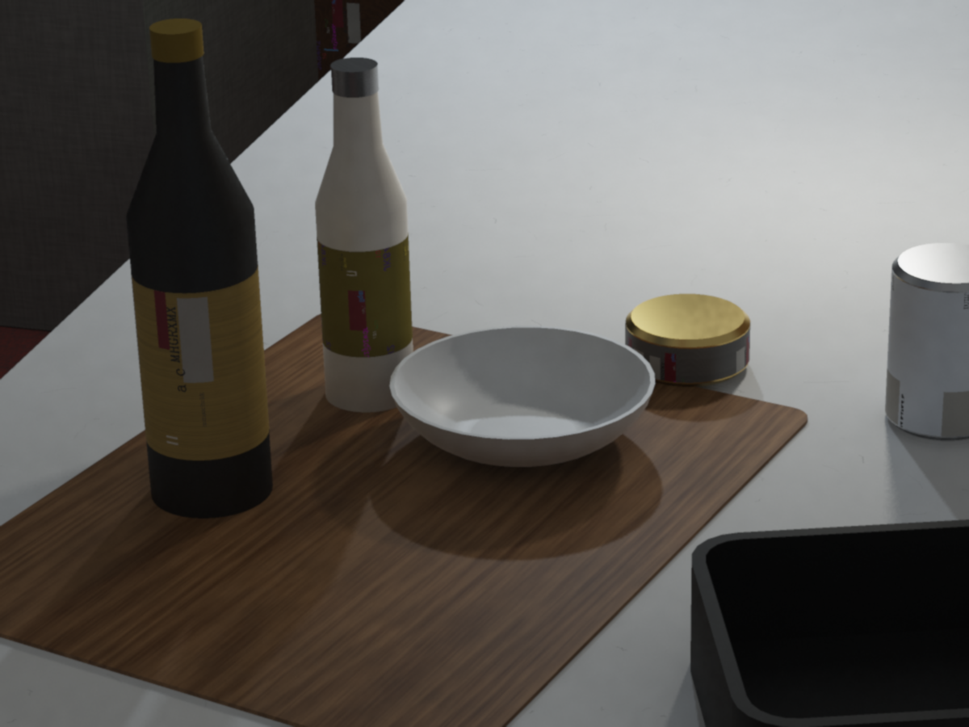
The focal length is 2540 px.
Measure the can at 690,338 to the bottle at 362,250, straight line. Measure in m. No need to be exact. 0.2
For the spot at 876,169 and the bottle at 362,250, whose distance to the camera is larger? spot at 876,169
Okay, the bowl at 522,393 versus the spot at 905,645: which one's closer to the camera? spot at 905,645
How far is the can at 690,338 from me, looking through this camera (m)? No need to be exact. 1.7
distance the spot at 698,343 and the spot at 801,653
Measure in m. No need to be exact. 0.3
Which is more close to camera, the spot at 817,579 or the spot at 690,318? spot at 817,579
